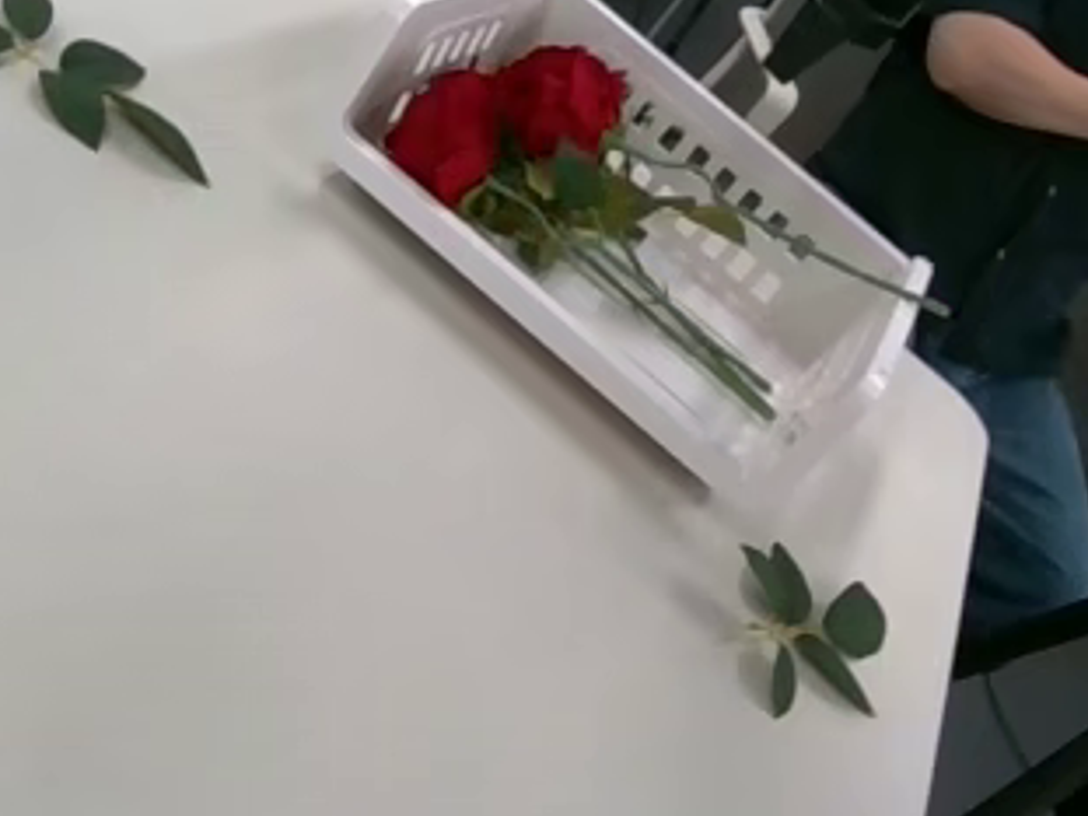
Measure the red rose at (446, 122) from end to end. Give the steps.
Real size ~ 6.7 cm
Opposite edges: (417, 93), (491, 167)
Size in pixels = sqrt((491 - 417)**2 + (167 - 93)**2) = 105 px
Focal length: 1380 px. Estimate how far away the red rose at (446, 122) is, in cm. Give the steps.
Distance from the camera = focal length * real size / size in pixels = 1380 * 6.7 / 105 = 88.1 cm
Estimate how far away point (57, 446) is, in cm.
57.5
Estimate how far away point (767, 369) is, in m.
0.975
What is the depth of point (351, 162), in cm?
81.6
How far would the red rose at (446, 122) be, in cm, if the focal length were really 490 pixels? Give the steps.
Distance from the camera = focal length * real size / size in pixels = 490 * 6.7 / 105 = 31.3 cm
